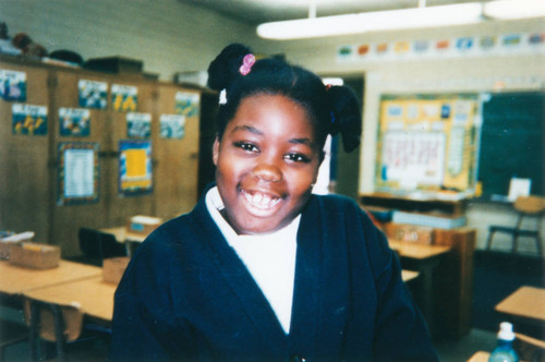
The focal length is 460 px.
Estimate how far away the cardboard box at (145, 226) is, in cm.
334.8
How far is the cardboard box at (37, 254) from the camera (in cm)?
252.1
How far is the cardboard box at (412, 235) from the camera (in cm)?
346.7
